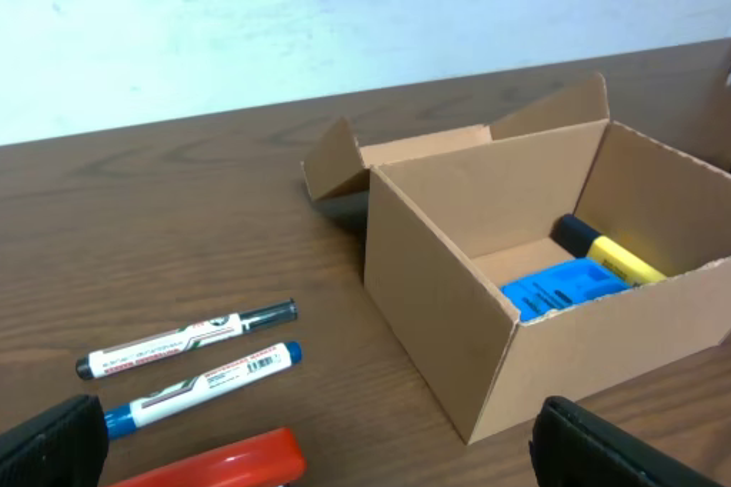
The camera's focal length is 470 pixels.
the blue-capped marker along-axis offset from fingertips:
15 centimetres
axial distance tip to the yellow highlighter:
25 centimetres
